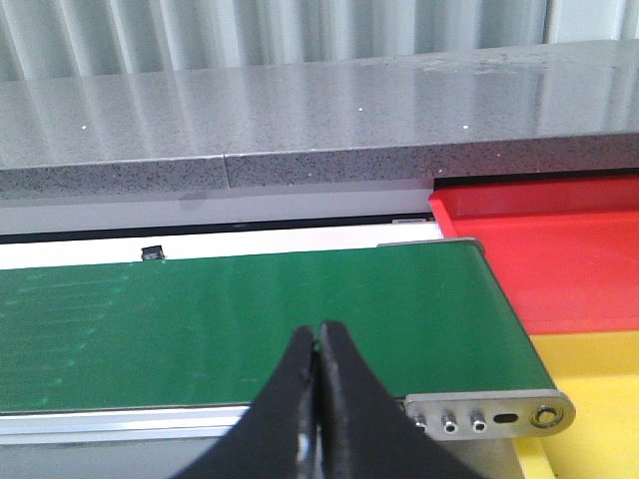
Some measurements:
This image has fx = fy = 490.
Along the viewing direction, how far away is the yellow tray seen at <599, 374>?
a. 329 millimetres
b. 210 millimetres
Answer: a
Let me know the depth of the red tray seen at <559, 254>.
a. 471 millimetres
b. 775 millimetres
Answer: a
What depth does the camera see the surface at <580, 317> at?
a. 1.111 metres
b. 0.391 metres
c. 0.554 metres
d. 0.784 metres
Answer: b
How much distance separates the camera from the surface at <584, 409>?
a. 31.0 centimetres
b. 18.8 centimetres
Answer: a
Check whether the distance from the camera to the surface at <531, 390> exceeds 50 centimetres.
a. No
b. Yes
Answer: a
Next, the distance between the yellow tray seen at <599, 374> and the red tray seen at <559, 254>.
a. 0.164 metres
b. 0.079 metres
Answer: a
